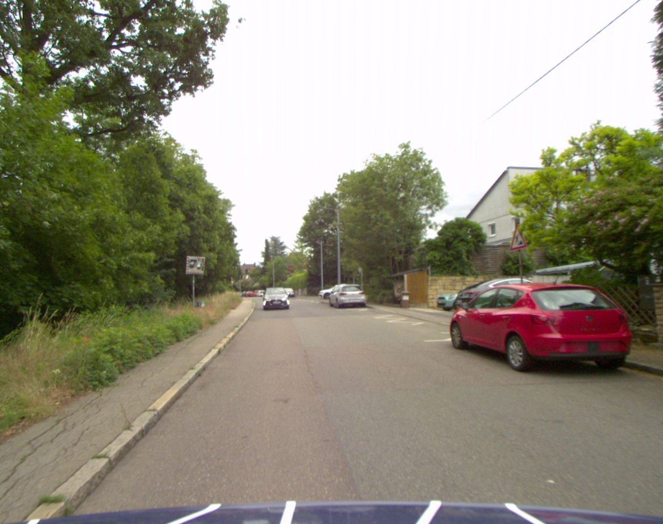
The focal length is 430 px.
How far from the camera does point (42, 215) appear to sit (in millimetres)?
8872

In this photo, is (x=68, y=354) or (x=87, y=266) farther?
(x=87, y=266)

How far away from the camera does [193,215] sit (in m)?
23.2

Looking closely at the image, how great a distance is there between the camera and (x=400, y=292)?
26.1 meters

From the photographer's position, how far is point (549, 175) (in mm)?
11394

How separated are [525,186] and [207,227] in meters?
19.0

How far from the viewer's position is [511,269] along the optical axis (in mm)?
25371

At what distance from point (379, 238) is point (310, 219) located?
1372 inches

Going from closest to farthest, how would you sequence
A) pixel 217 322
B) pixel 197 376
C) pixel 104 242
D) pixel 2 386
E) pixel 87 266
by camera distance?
pixel 2 386 → pixel 197 376 → pixel 87 266 → pixel 104 242 → pixel 217 322

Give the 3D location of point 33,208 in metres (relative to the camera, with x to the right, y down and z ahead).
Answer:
(-5.74, -1.03, 7.75)

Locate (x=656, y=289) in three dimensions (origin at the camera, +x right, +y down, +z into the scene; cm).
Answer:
(613, 55, 879)

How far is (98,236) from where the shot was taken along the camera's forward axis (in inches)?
514

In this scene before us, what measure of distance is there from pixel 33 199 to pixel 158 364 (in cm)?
441

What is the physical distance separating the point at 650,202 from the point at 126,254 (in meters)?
14.5

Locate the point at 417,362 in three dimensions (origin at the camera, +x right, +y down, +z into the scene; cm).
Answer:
(165, 202, 859)

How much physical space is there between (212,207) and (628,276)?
2083 centimetres

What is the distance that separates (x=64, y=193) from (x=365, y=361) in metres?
8.13

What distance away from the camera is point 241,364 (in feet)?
29.0

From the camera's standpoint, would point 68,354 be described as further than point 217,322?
No

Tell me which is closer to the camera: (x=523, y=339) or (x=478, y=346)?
(x=523, y=339)

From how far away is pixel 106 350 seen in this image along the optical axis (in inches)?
297

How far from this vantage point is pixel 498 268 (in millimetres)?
25650

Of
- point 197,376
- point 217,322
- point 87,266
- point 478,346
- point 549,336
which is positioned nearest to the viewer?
point 549,336
